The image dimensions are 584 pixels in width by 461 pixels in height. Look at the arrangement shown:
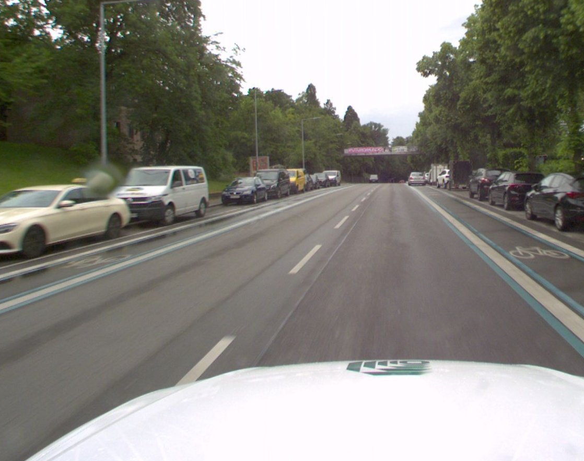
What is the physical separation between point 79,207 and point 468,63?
29.3 m

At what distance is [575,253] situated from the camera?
27.1ft

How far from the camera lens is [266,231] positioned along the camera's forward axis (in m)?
13.7

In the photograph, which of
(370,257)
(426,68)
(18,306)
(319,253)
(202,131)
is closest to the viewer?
(18,306)

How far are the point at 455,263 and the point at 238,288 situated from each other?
11.1 ft

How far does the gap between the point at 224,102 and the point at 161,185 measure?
3136cm

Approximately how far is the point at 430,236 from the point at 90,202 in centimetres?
835

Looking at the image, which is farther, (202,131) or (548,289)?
(202,131)

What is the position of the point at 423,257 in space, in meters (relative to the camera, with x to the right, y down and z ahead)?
(2.34, 0.46, 8.65)

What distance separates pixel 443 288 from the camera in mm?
6338

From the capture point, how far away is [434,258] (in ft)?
27.7

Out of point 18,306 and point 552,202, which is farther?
point 552,202

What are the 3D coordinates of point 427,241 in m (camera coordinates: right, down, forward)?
(2.88, 0.25, 10.33)

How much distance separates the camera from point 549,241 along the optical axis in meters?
9.69

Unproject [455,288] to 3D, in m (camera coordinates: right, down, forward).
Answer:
(2.11, 0.74, 6.28)

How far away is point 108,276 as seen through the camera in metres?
8.67

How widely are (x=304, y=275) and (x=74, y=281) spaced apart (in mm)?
3589

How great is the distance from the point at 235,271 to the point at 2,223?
5562 millimetres

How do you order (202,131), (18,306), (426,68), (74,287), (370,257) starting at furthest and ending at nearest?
(202,131)
(426,68)
(370,257)
(74,287)
(18,306)

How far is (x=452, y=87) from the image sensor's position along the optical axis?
32744mm

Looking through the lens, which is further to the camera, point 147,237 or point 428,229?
point 147,237

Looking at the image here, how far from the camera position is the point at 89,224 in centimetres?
1340

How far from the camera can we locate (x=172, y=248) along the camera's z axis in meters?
11.5
